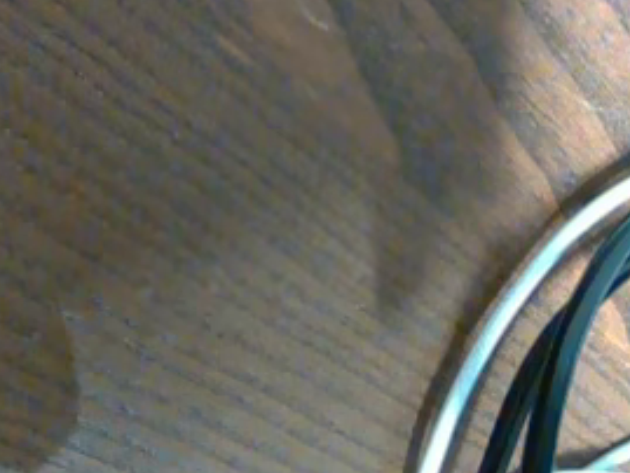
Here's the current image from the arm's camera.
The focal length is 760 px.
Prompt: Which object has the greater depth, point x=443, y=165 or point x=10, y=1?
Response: Point x=443, y=165

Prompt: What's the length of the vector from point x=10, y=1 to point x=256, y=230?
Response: About 4.4 cm

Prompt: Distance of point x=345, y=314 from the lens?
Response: About 11.9 cm

